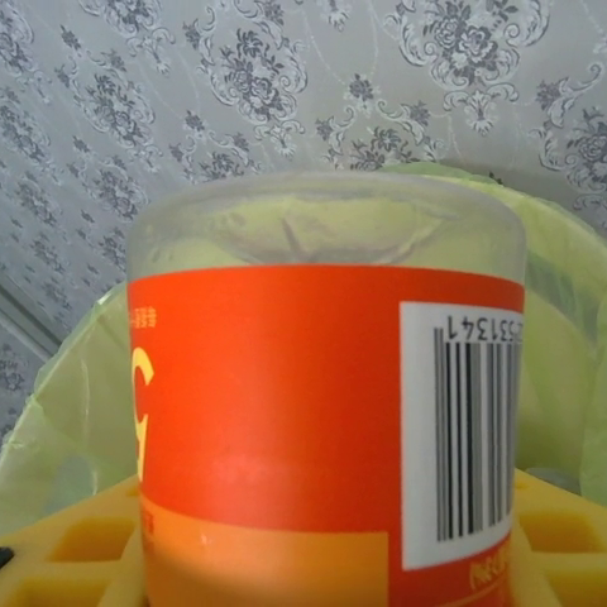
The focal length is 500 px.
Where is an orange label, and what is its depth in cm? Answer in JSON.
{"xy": [333, 401], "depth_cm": 4.9}
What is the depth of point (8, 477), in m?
0.195
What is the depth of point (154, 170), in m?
0.359
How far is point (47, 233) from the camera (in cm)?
48.8
